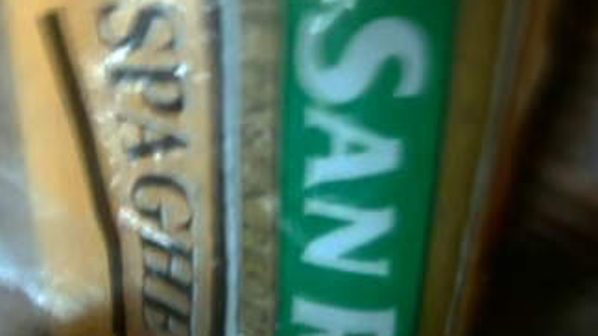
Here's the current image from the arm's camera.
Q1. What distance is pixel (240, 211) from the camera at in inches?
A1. It's 2.6 inches away.

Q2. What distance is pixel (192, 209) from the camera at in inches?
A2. It's 2.7 inches away.

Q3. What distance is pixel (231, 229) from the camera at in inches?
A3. It's 2.7 inches away.

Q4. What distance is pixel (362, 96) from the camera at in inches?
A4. It's 2.4 inches away.

